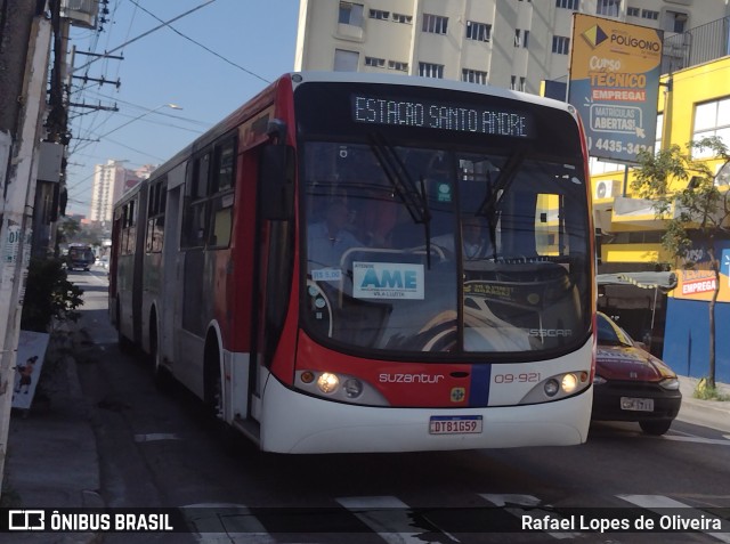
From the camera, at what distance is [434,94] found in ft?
22.5

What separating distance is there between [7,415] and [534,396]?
376 cm

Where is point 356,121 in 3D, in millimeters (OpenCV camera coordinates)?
(-65, -1148, 6531)

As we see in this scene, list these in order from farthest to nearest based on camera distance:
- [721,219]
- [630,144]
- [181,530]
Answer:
[630,144]
[721,219]
[181,530]

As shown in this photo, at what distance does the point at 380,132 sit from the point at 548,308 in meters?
1.89

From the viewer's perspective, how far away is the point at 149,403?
38.4 ft

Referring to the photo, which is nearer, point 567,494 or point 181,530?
point 181,530

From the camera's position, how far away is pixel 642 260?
75.8 feet

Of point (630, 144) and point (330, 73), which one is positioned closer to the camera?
point (330, 73)

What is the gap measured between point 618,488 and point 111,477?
452 centimetres

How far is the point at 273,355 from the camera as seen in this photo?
6348mm

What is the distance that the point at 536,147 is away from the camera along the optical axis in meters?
6.92

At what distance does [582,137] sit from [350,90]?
2.01 metres

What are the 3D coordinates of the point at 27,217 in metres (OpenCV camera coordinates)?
(-1.98, -0.32, 5.03)

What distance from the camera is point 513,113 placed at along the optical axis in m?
6.99

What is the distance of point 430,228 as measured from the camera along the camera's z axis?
21.1 feet

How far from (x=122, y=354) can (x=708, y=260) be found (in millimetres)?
13581

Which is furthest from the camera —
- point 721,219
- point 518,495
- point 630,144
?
point 630,144

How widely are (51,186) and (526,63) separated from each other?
3390cm

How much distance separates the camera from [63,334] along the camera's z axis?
11008 mm

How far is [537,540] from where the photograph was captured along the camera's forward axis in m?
5.84

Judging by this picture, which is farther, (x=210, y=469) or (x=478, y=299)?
(x=210, y=469)

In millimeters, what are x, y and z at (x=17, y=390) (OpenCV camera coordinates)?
(-3653, 1248, 9008)
